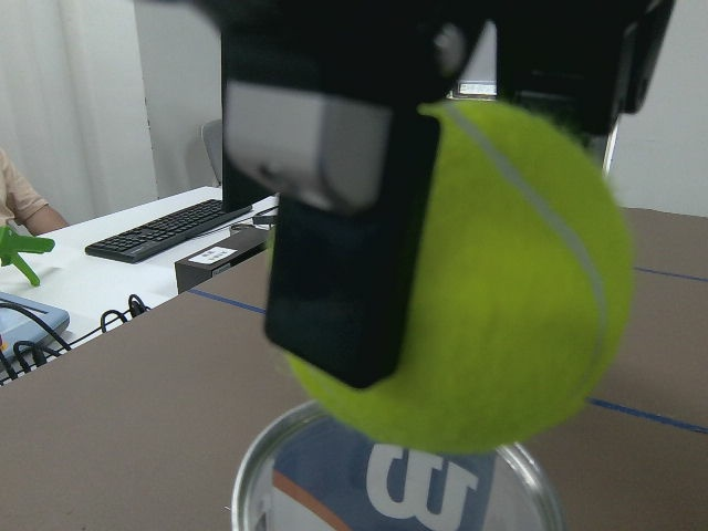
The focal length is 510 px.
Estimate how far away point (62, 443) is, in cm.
43.5
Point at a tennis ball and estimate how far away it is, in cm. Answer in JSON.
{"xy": [522, 292], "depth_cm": 9.2}
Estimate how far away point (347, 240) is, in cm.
7.8
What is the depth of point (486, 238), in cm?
9.3
